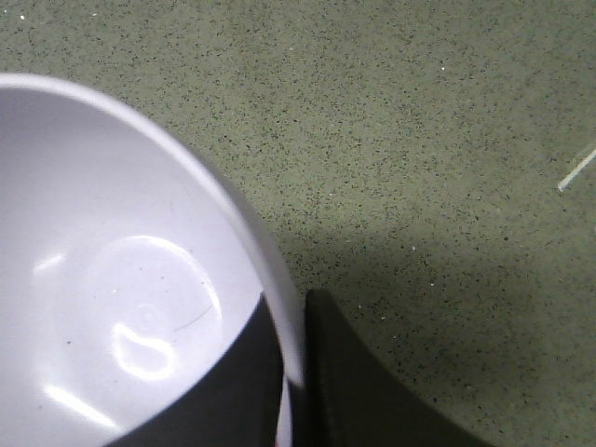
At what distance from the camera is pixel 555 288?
0.356 m

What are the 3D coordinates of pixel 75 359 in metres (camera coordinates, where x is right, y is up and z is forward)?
(-0.075, -0.051, 0.157)

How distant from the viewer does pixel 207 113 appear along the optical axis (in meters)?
0.426

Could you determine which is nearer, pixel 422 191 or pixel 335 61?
pixel 422 191

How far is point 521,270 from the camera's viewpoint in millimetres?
362

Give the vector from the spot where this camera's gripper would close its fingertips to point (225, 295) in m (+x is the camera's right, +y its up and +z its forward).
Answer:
(-0.024, 0.001, 0.033)

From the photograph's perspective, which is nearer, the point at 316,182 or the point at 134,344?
the point at 134,344

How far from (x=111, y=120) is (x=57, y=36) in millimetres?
420

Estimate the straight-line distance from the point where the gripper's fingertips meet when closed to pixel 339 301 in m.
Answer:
0.245

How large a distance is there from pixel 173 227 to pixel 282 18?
368 mm

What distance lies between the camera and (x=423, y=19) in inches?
18.02

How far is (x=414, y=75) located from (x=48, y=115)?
37.0cm

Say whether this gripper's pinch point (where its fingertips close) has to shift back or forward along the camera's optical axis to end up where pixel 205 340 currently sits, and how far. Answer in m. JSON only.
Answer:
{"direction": "forward", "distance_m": 0.036}

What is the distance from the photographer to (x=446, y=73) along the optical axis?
0.433 metres

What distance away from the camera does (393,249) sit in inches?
14.67

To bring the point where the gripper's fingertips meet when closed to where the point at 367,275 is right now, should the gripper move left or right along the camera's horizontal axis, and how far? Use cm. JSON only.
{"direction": "right", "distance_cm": 5.7}

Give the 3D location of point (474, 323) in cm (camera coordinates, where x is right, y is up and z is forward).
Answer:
(13.5, -8.6, 34.9)

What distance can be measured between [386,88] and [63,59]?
1.042 ft

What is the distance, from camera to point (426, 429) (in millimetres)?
62

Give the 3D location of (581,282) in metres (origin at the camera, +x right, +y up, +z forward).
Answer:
(0.220, -0.057, 0.356)

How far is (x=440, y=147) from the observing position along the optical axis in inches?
15.92

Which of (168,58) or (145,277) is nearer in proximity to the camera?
(145,277)

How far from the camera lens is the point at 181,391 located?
155 mm

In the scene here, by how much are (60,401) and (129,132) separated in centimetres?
9.2

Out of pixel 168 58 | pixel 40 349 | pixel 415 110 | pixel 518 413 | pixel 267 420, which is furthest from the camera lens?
pixel 168 58

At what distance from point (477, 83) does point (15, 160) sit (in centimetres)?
39.7

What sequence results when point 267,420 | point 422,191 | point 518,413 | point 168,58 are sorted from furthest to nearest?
point 168,58 > point 422,191 > point 518,413 > point 267,420
